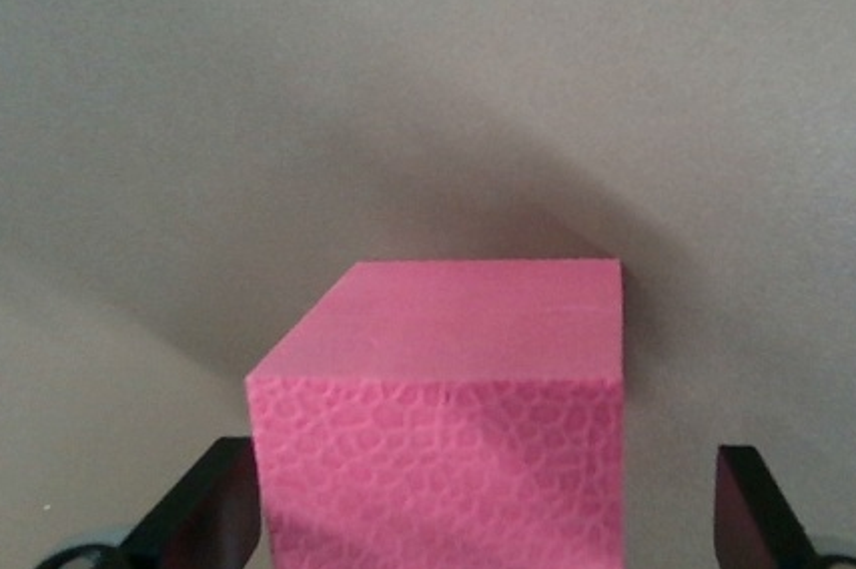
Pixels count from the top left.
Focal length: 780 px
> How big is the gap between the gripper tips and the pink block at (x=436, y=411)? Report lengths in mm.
56
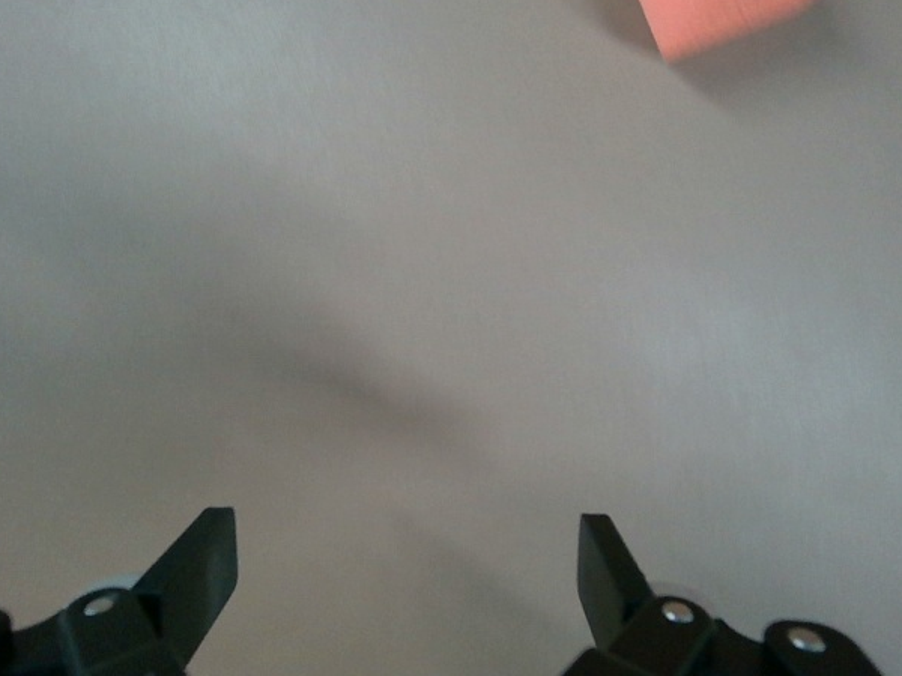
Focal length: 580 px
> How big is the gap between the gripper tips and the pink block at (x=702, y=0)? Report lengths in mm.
201
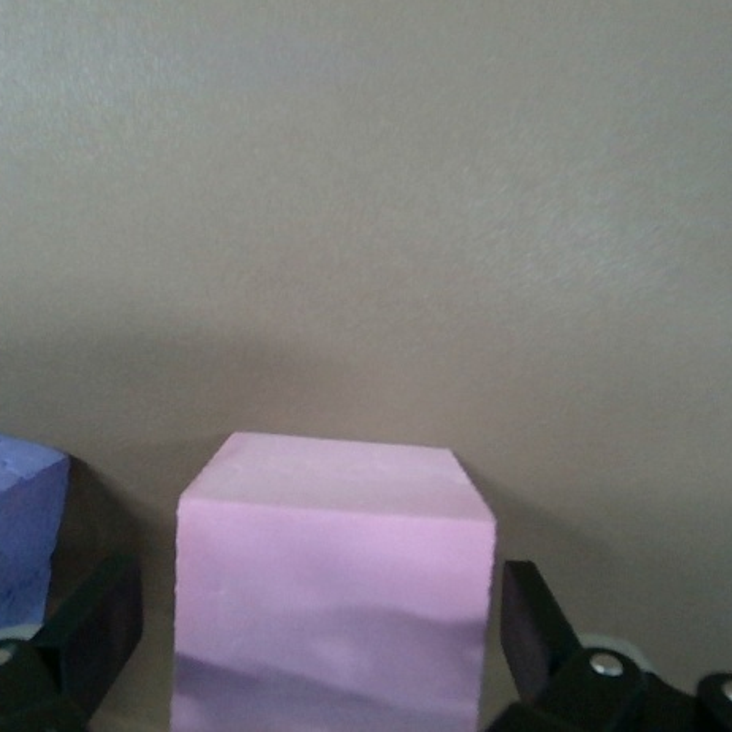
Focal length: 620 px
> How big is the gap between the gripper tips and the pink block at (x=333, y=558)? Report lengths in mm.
53
